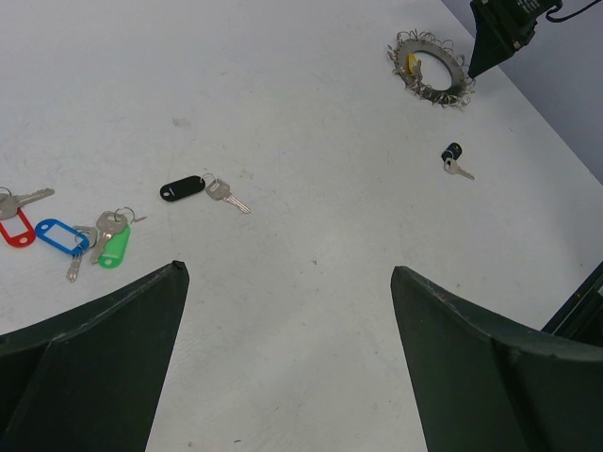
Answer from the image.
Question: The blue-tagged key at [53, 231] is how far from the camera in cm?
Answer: 33.2 centimeters.

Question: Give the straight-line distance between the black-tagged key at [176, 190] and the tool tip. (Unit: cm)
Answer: 27.2 centimeters.

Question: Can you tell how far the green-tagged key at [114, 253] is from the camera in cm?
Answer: 34.2 centimeters.

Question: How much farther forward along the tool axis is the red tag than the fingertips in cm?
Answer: 12.6 centimeters.

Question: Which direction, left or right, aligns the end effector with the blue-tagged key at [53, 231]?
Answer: Left.

